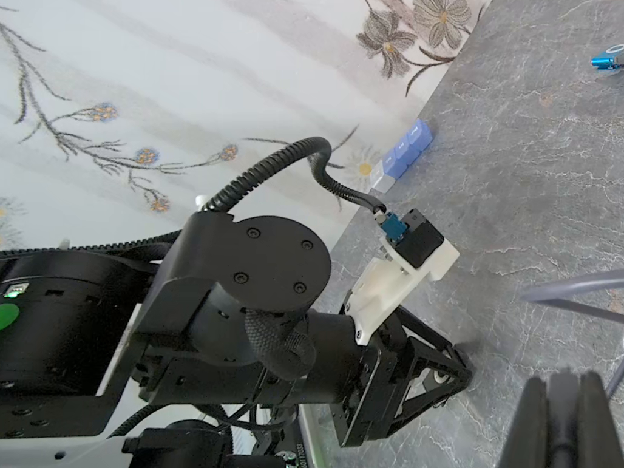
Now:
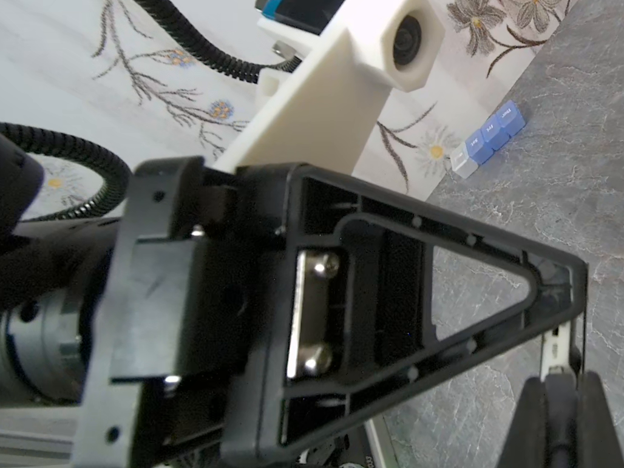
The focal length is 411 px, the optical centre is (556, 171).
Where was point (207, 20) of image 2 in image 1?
[122, 78]
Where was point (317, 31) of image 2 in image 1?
moved
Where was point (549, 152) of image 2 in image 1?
[448, 163]
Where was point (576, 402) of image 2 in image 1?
on the gripper
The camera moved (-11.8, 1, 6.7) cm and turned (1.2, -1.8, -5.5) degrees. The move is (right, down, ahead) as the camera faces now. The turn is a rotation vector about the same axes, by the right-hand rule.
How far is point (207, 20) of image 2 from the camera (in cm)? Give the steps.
Match in image 1: (122, 78)
Lens distortion: small, but non-square pixels can throw off triangulation
Depth by eye ~ 46.0 cm
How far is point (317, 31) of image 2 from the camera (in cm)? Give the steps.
Match in image 1: it moved, so can't triangulate
Depth by eye ~ 13.9 cm
